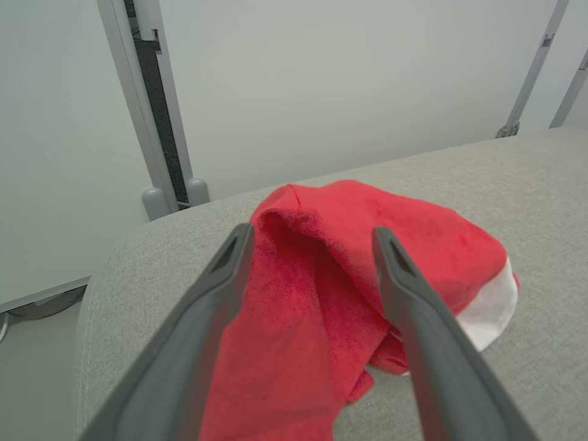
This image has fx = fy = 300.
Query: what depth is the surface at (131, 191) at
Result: 55cm
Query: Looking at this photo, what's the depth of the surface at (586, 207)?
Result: 31cm
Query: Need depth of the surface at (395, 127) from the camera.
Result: 74cm
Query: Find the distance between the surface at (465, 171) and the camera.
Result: 39cm
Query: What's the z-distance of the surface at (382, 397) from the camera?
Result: 17cm
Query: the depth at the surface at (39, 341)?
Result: 59cm
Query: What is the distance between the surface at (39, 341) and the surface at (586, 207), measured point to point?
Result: 91cm
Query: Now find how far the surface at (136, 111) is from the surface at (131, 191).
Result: 15cm
